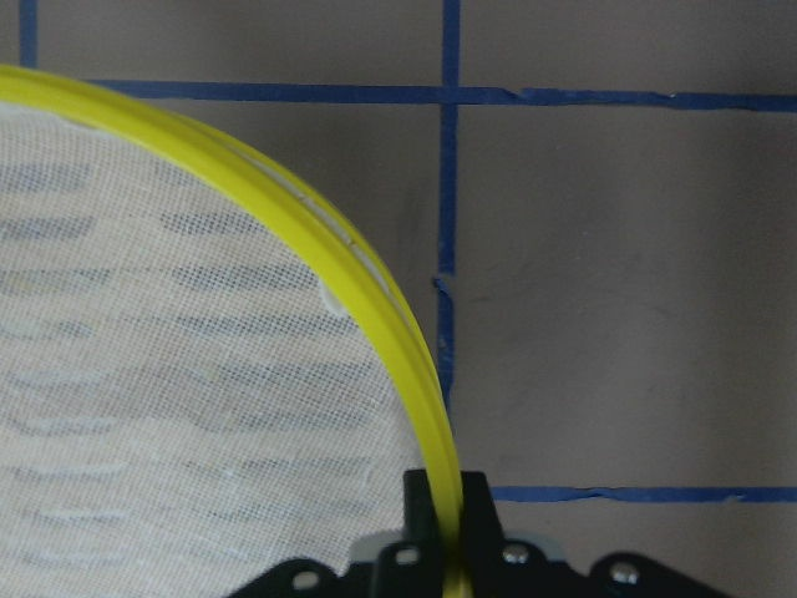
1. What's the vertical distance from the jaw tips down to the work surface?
18.2 cm
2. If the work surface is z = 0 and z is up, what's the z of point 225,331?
17.2 cm
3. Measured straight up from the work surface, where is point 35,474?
15.8 cm
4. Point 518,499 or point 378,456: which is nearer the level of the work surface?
Point 518,499
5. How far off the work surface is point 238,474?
16.2 cm
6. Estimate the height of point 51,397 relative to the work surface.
16.2 cm
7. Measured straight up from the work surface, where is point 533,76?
0.0 cm
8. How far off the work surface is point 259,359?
17.1 cm
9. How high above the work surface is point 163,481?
15.9 cm
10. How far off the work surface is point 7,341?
16.8 cm
